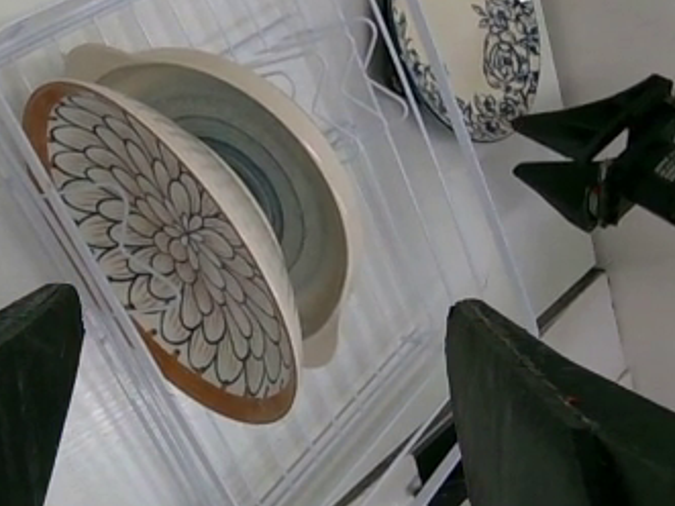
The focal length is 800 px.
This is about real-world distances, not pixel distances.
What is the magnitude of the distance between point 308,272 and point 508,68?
43.2 centimetres

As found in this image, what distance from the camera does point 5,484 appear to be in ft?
0.36

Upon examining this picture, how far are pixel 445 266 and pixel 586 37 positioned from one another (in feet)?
1.07

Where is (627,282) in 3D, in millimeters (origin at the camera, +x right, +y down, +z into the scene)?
(345, 35, 978)

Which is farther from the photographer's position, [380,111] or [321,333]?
[380,111]

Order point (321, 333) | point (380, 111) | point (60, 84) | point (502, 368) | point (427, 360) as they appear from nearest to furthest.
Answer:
point (502, 368)
point (60, 84)
point (321, 333)
point (380, 111)
point (427, 360)

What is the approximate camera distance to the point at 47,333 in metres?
0.13

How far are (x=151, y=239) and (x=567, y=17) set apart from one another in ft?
2.06

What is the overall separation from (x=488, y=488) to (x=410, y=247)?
615 millimetres

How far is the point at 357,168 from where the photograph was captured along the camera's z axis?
2.229 feet

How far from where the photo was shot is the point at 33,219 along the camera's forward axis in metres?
0.47

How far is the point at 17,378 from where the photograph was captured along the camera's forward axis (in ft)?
0.38

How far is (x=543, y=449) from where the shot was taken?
93 mm

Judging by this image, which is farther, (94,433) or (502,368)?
(94,433)

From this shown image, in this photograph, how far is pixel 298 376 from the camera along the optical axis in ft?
1.19

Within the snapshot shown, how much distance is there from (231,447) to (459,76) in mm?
396

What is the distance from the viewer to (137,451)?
53.0cm

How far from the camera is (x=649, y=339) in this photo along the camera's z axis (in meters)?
0.99

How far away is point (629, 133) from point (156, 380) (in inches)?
16.12

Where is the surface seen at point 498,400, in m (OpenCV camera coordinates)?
(0.022, 0.020, 0.113)

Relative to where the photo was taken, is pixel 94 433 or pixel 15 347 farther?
pixel 94 433

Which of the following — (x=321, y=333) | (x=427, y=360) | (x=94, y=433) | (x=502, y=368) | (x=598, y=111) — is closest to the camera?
(x=502, y=368)

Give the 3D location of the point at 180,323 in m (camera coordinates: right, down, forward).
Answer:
(-0.092, 0.041, 0.468)
